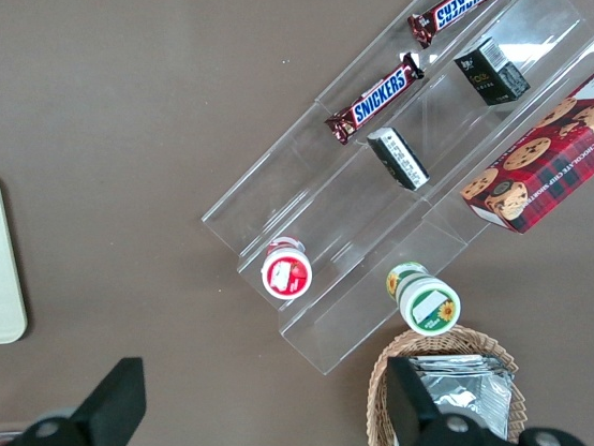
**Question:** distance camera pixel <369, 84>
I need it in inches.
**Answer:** 22.6 inches

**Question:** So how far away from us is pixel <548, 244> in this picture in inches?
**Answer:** 24.5 inches

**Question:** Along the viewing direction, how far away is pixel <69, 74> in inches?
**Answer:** 22.0 inches

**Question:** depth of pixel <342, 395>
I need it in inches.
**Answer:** 25.9 inches

